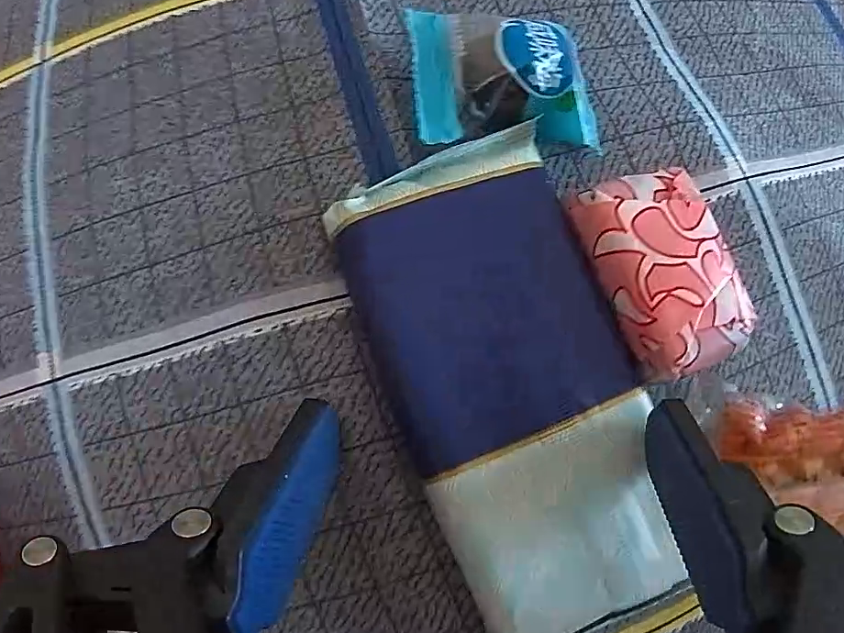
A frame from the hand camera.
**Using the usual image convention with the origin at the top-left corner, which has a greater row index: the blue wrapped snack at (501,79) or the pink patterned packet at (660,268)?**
the pink patterned packet

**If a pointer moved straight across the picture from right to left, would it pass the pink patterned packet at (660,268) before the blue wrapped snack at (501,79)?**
yes

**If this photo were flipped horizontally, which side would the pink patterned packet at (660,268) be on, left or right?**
left

